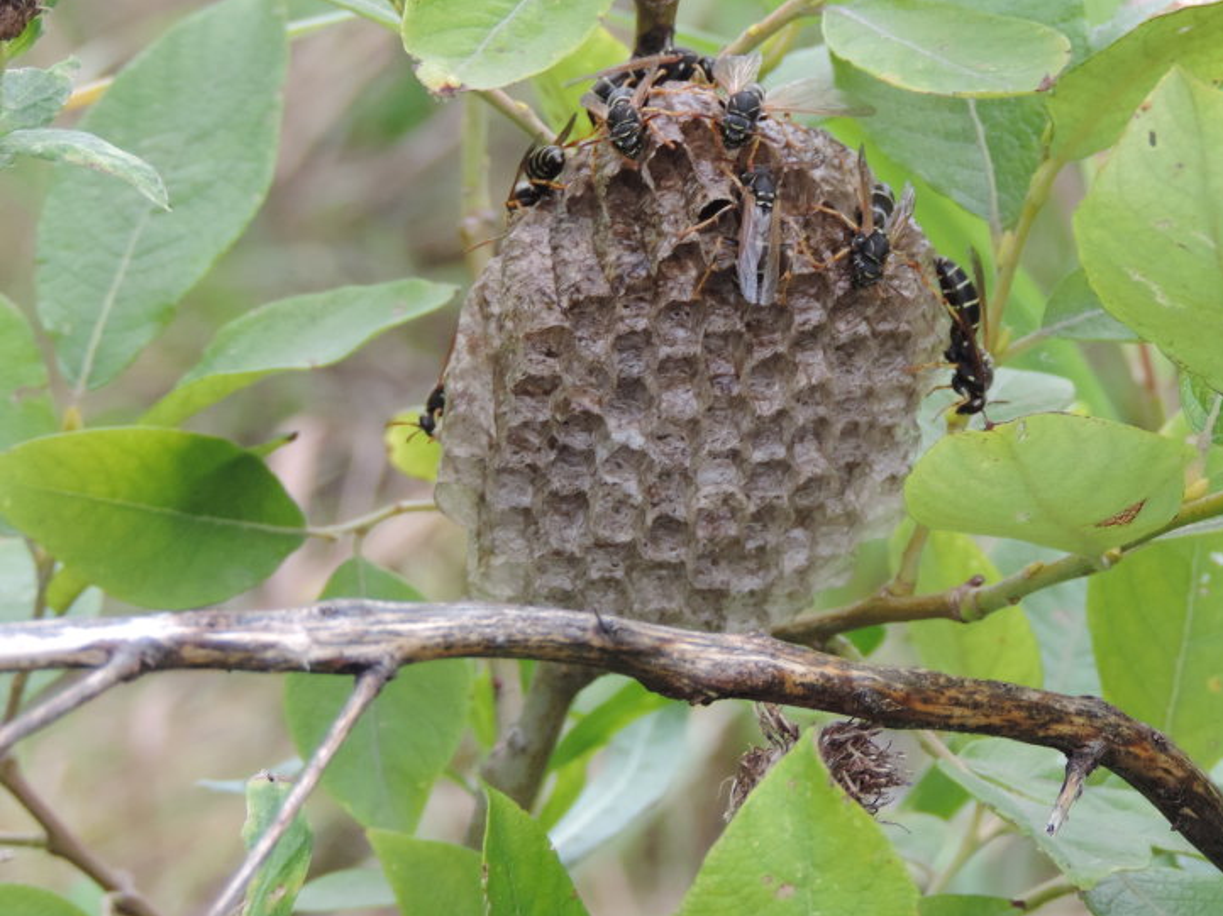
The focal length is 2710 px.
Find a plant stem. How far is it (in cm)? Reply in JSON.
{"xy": [1186, 517], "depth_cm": 26.6}
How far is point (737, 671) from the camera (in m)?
0.244
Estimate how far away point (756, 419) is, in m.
0.296
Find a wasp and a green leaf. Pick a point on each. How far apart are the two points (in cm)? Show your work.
Wasp: at (964, 337), depth ≈ 30.8 cm
Green leaf: at (195, 168), depth ≈ 32.8 cm
Offset across the image ≈ 9.5 cm
Depth offset = 32.8 − 30.8 = 2.0 cm
Distance = √(offset across the image² + depth offset²) = √(9.5² + 2.0²) = 9.7 cm
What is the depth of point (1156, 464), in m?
0.253
